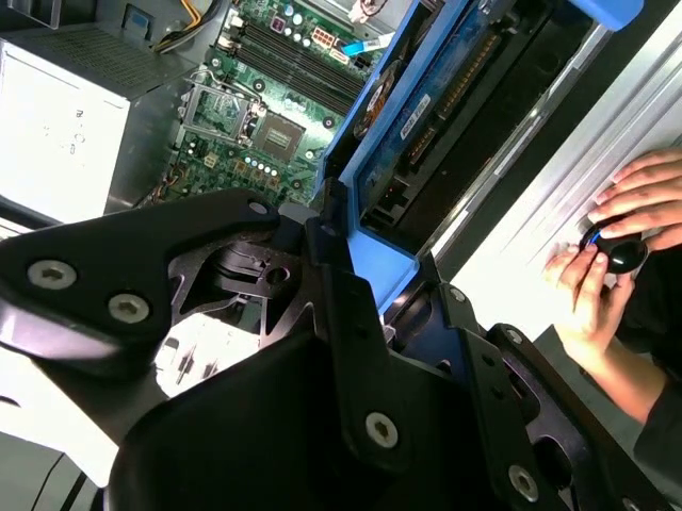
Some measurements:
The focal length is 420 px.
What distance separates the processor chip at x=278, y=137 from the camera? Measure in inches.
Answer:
16.7 in.
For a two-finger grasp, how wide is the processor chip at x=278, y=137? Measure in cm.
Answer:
4.0 cm.
